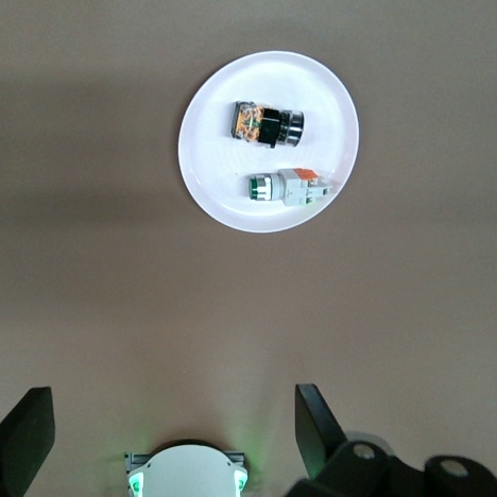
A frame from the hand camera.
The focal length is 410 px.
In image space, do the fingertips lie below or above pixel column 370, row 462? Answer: Above
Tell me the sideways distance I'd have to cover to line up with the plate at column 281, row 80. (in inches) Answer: Right by 4 in
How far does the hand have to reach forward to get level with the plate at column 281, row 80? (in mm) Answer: 254 mm
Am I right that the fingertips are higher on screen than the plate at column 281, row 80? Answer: No
